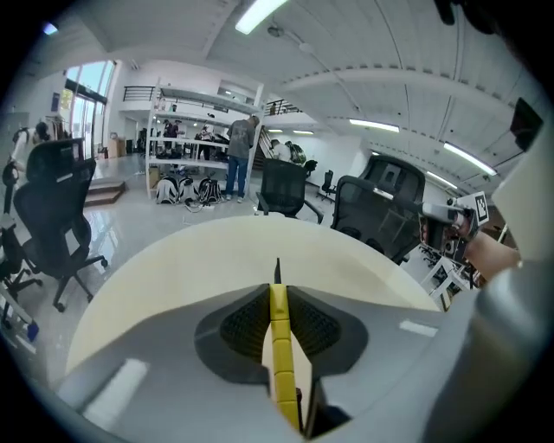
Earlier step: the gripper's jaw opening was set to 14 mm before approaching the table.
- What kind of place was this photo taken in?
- It was taken in a large, bright indoor workspace with white walls, office chairs and shelving.
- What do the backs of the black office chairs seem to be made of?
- The chair backs seem to be made of black mesh.
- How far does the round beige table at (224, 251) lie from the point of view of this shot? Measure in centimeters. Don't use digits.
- thirty-two centimetres
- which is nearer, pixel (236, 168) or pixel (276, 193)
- pixel (276, 193)
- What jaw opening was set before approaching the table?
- 14 mm
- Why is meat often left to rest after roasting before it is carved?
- Resting lets the juices settle back through the meat, so less is lost when it is cut.
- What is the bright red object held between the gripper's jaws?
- The object between the jaws is yellow with a dark pointed tip, not bright red.
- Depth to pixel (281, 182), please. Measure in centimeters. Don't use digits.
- one hundred twenty-six centimetres
